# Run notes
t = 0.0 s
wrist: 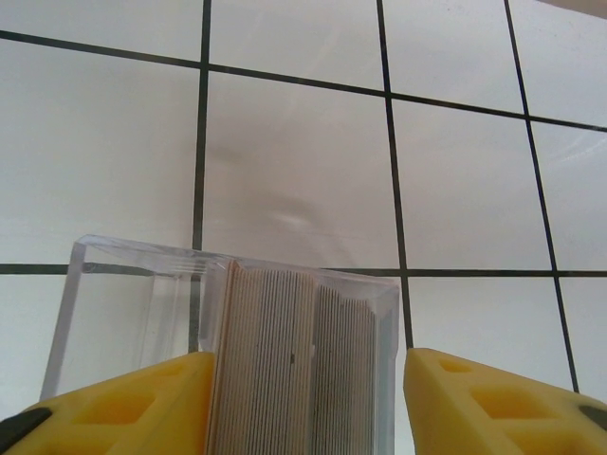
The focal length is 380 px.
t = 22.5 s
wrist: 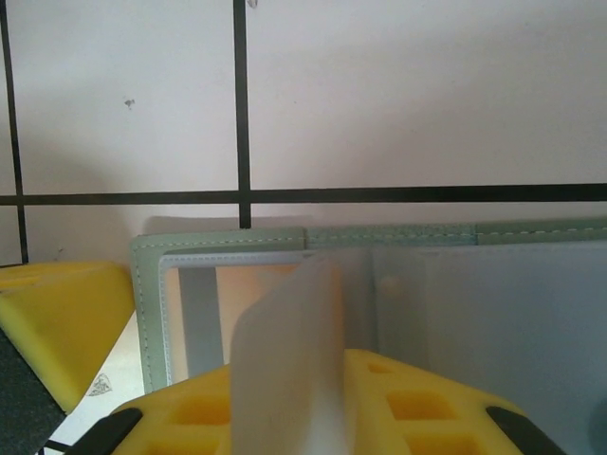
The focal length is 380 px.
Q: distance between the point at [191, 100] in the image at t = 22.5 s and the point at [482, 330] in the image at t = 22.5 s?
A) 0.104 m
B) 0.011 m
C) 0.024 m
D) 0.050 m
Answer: A
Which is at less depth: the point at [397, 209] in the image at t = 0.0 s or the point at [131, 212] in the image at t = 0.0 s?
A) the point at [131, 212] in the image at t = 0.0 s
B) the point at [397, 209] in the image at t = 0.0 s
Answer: A
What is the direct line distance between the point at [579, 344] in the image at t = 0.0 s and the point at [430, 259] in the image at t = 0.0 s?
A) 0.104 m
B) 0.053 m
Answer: A
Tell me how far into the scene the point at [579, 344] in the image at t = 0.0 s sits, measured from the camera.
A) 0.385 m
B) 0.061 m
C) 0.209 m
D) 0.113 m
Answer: C
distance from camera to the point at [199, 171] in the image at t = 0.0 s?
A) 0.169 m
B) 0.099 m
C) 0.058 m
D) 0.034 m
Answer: A
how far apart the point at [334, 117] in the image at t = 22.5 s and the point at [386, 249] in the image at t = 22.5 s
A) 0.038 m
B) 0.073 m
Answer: A
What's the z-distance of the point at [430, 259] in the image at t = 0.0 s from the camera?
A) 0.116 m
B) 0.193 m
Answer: B
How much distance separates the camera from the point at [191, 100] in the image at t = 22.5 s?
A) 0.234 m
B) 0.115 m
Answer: B
